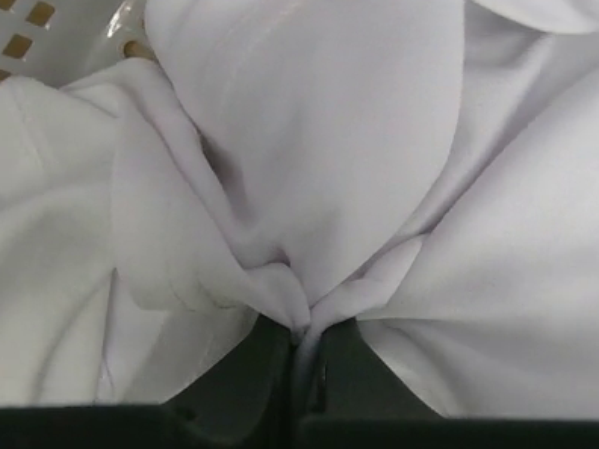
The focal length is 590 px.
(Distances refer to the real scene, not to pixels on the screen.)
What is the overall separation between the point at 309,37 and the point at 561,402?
0.106 meters

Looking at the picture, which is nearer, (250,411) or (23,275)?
(250,411)

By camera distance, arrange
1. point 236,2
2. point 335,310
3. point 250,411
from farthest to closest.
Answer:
point 236,2
point 335,310
point 250,411

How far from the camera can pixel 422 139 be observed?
13.2cm

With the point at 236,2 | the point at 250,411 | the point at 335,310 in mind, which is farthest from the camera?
the point at 236,2

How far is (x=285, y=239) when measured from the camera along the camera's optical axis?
138mm

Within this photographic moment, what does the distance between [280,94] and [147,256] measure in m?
0.050

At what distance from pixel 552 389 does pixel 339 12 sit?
104 millimetres

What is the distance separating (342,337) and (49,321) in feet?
0.302

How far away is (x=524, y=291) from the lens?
0.136 meters

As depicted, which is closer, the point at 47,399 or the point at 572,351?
the point at 572,351

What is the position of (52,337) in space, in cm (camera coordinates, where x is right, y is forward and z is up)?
(-6.6, 16.1, -3.0)

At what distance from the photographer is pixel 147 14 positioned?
0.522 ft

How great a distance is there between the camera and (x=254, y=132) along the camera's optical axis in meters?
0.146

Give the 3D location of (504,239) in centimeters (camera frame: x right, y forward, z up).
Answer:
(4.7, 13.4, -0.3)

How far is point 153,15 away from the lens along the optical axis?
15.8 cm

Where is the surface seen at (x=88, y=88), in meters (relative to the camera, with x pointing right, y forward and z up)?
(-0.058, 0.166, 0.037)

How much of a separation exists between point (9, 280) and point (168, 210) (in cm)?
5.0

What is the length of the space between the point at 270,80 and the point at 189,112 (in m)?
0.026

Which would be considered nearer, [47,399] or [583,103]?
[583,103]

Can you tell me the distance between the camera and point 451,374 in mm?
136

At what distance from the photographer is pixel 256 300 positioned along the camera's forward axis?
12.6 cm

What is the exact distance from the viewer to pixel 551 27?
143 mm
